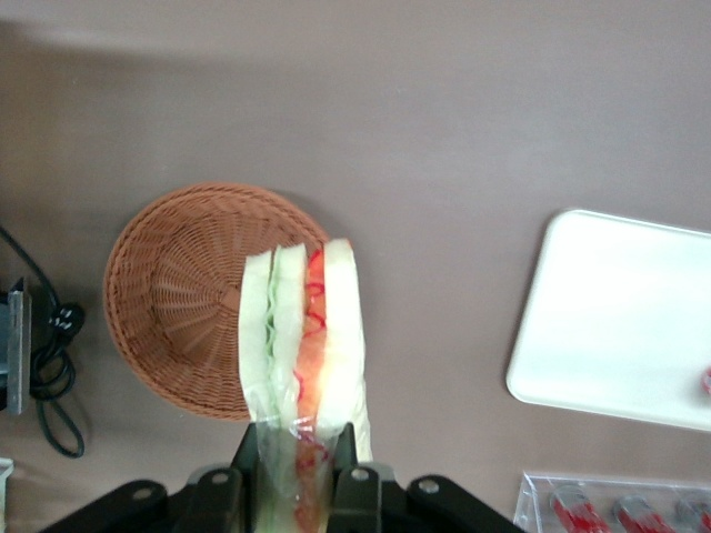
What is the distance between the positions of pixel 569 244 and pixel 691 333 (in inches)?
8.47

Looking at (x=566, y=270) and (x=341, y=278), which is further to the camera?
(x=566, y=270)

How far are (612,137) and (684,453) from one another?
463 mm

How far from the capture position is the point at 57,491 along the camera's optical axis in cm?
62.4

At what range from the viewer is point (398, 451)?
0.612m

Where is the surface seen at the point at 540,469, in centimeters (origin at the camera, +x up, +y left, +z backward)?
(-28.6, -26.3, -62.0)

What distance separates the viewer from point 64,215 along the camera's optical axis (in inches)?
21.02

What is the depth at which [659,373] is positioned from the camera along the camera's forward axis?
23.02 inches

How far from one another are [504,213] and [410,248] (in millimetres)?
125

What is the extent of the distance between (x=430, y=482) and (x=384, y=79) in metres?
0.481

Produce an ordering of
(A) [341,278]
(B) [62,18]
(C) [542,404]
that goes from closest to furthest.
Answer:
(A) [341,278] → (B) [62,18] → (C) [542,404]

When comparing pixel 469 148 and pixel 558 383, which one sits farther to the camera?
pixel 558 383

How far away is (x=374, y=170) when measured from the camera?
524 mm

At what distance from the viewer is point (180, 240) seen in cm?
52.7

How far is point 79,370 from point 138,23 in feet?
1.461

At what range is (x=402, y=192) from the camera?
53.0 centimetres

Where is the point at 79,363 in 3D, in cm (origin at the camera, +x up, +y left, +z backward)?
(-12.4, 37.7, -57.9)

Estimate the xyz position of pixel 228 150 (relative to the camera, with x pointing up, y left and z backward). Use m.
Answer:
(0.146, 0.157, -0.517)

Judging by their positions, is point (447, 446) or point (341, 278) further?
point (447, 446)

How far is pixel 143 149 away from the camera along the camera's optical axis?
1.695 feet

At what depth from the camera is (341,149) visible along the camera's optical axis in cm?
51.8

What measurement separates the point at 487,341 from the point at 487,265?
0.104 metres

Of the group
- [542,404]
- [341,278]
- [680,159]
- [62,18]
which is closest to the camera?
[341,278]
